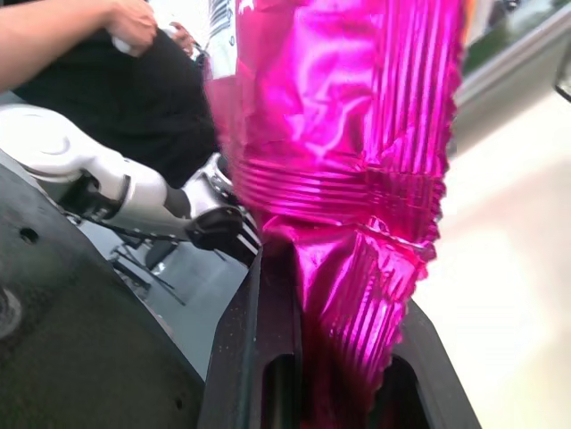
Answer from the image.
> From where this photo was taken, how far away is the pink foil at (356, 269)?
approximately 6.3cm
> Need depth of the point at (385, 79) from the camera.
approximately 6.1cm
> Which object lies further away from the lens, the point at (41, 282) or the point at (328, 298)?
the point at (41, 282)
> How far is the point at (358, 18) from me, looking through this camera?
approximately 6.3cm
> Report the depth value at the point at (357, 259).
approximately 6.3cm
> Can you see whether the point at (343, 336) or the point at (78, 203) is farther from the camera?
the point at (78, 203)
